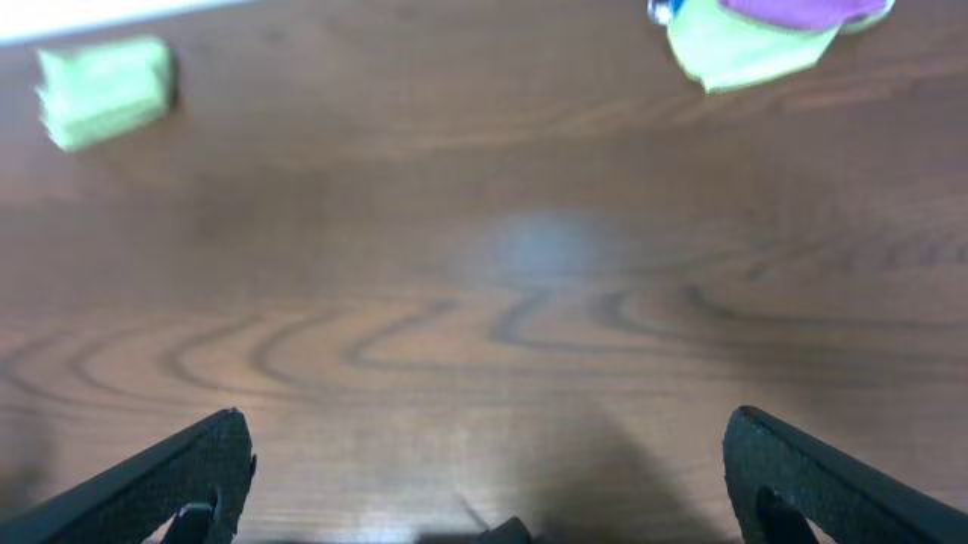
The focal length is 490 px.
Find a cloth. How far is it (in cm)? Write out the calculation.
Position in the image: (106, 92)
Edge pixels: (40, 102), (171, 85)
Size in pixels = sqrt((171 - 40)^2 + (102 - 85)^2) = 132 px
True size ≈ 16.5 cm
Distance = focal length * true size / size in pixels = 490 * 16.5 / 132 = 61.2 cm
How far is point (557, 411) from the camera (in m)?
0.400
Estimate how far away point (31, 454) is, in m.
0.466
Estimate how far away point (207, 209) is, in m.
0.559
